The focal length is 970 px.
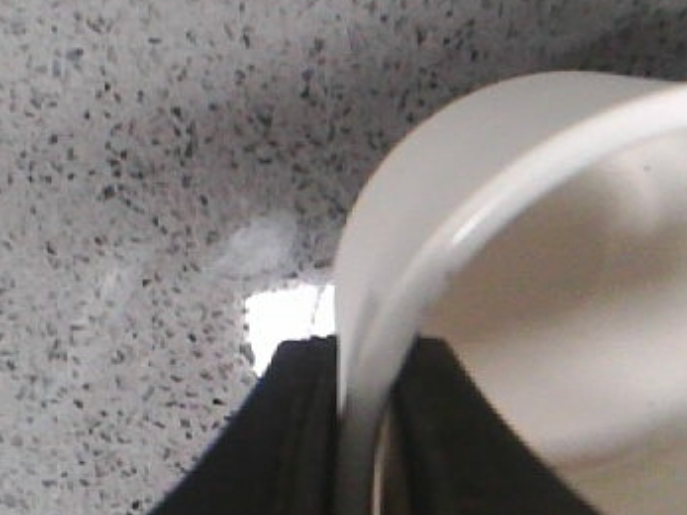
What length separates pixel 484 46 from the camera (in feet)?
0.640

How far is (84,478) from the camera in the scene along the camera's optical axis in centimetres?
22.5

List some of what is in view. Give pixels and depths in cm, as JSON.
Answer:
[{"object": "speckled grey stone desk", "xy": [22, 46], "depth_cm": 21.0}, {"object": "white cylindrical mug", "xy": [678, 343], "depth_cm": 19.1}]

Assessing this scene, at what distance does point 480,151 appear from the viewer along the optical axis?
11.1cm

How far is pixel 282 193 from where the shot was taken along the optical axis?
0.679 ft

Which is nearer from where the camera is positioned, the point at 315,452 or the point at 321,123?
the point at 315,452

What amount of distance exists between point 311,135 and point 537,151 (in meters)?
0.110

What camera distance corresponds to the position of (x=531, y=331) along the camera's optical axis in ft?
0.646

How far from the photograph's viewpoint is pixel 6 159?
0.704 feet

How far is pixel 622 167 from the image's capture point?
0.187 metres

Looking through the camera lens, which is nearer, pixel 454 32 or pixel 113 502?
pixel 454 32

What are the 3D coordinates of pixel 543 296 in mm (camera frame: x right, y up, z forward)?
(40, -8, 196)

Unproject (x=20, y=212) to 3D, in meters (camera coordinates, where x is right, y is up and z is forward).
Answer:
(-0.071, 0.010, 0.216)

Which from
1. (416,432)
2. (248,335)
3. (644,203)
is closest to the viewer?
(416,432)

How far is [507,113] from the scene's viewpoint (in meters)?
0.175

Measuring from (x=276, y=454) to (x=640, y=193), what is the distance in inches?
4.70

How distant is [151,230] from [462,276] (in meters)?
0.068

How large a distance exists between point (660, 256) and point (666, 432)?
0.034 metres
